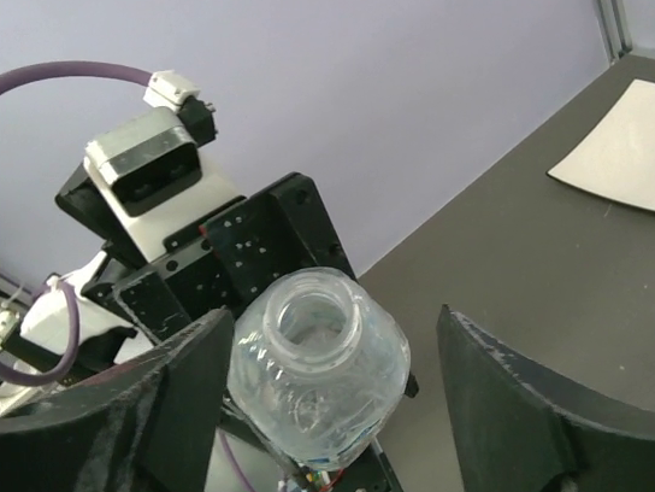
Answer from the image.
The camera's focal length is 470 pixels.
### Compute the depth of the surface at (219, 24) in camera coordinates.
63.1 centimeters.

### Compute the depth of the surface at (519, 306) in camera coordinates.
61.5 centimeters.

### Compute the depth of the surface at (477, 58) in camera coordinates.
76.5 centimeters.

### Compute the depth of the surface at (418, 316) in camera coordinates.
70.7 centimeters.

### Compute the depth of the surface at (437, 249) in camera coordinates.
77.1 centimeters.

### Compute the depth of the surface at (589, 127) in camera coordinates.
73.5 centimeters.

